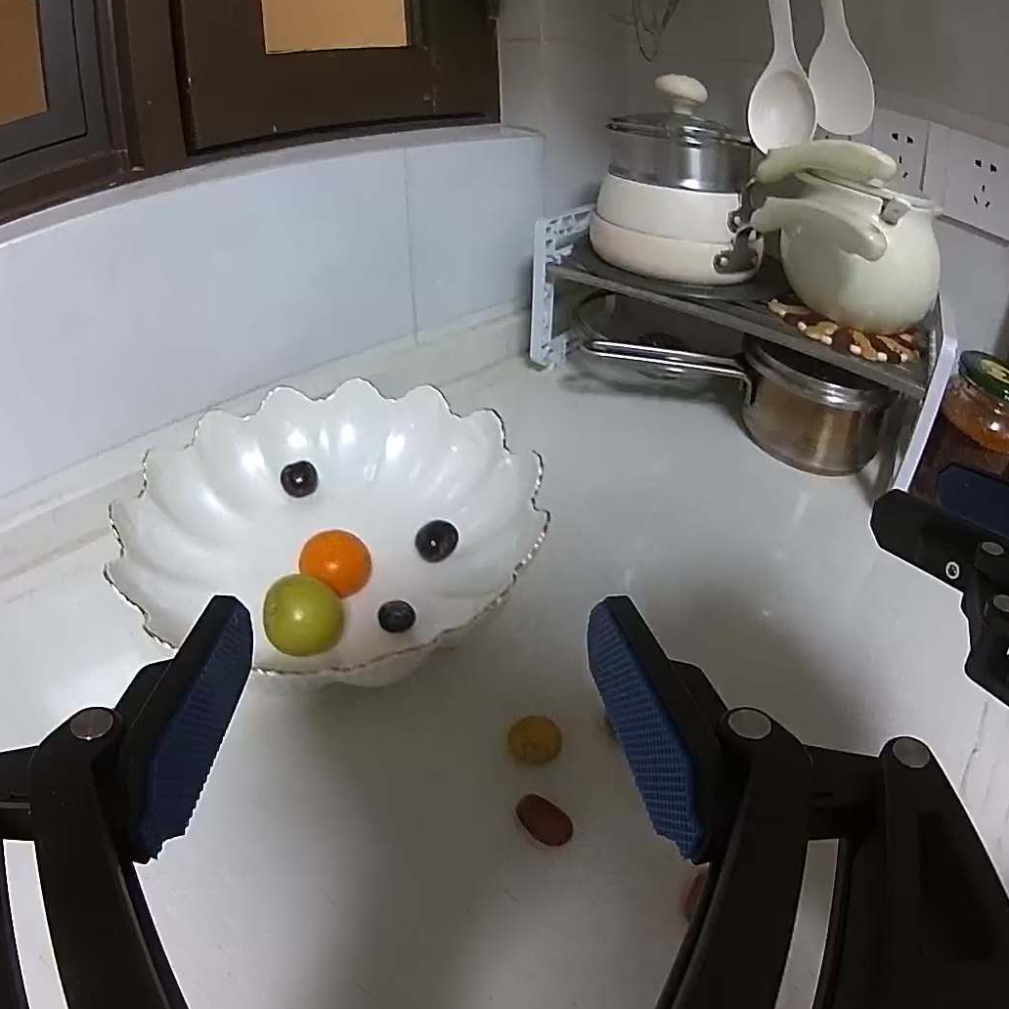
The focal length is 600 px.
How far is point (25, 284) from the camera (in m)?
0.345
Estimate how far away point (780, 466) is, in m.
0.476
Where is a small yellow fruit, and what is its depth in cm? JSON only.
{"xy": [535, 739], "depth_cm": 27.3}
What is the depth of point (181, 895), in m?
0.217
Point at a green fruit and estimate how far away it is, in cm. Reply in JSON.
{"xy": [302, 617], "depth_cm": 31.7}
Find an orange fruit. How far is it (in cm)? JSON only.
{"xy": [336, 563], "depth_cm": 36.3}
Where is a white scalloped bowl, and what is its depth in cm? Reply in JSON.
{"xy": [193, 490], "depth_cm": 42.7}
